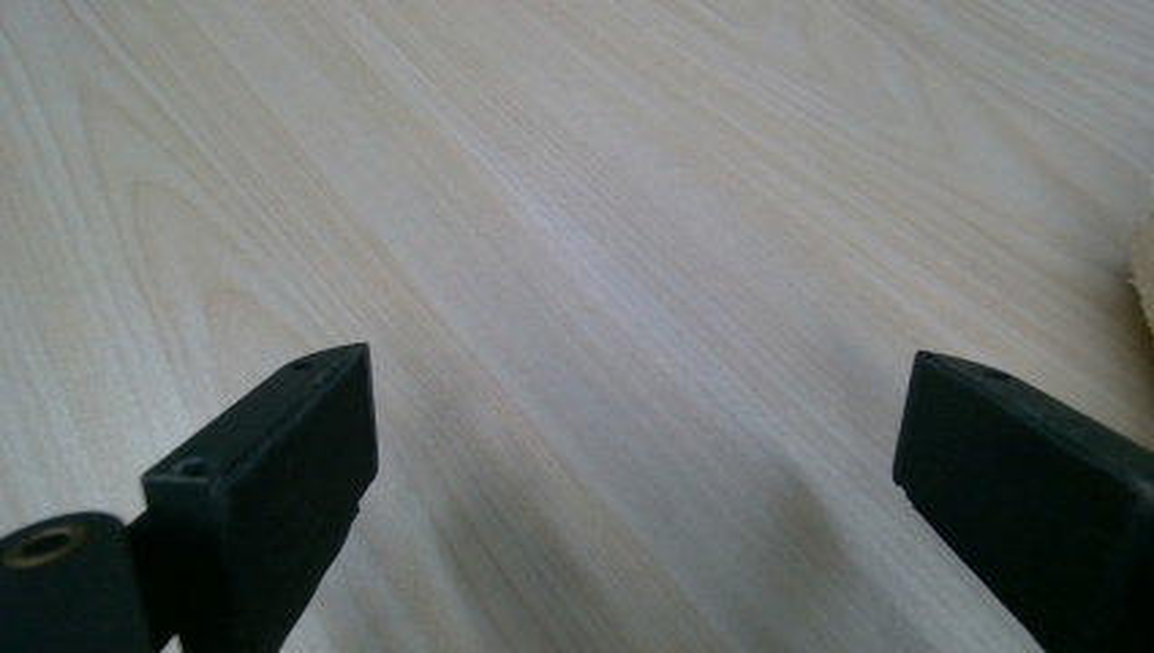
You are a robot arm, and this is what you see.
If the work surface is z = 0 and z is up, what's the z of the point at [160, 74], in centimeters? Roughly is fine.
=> 0 cm
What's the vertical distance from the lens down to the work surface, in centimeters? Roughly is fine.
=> 12 cm
